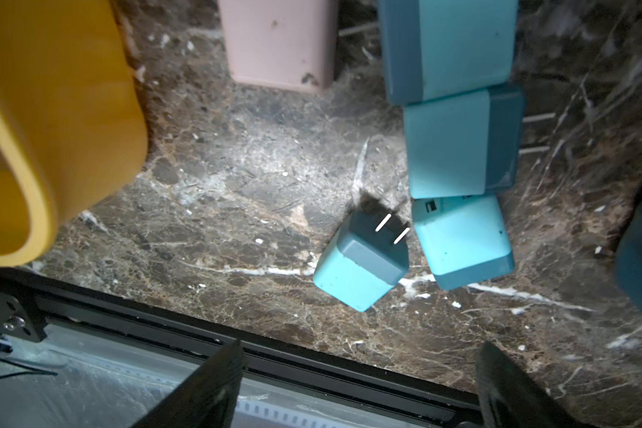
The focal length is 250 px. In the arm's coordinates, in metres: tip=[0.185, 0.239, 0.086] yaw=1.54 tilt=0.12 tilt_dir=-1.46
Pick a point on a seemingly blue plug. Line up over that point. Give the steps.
Seemingly blue plug: at (459, 226)
Spot straight below the gripper: (369, 263)
Error right in the picture ≈ 0.043 m
Error up in the picture ≈ 0.024 m
Picture right, in the arm's axes = (cos(yaw), sin(yaw)) = (cos(1.54), sin(1.54)) = (0.031, 1.000)
Picture up, in the arm's axes = (-sin(yaw), cos(yaw)) = (-1.000, 0.031)
Move = error right · picture right + error up · picture up = 0.043 · (0.031, 1.000) + 0.024 · (-1.000, 0.031) = (-0.023, 0.044) m
New position = tip + move = (0.185, 0.239) + (-0.023, 0.044) = (0.162, 0.283) m
Distance to move = √((-0.023)² + 0.044²) = 0.050 m
Lined up before moving (within 0.02 m)? 0.050 ≥ 0.02, so no
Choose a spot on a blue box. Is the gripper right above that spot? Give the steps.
Blue box: at (464, 131)
Spot straight below the gripper: (369, 263)
Error right in the picture ≈ 0.036 m
Error up in the picture ≈ 0.067 m
Picture right, in the arm's axes = (cos(yaw), sin(yaw)) = (cos(1.54), sin(1.54)) = (0.031, 1.000)
Picture up, in the arm's axes = (-sin(yaw), cos(yaw)) = (-1.000, 0.031)
Move = error right · picture right + error up · picture up = 0.036 · (0.031, 1.000) + 0.067 · (-1.000, 0.031) = (-0.066, 0.038) m
New position = tip + move = (0.185, 0.239) + (-0.066, 0.038) = (0.119, 0.277) m
Distance to move = √((-0.066)² + 0.038²) = 0.076 m
Lined up (within 0.02 m)? 0.076 ≥ 0.02, so no
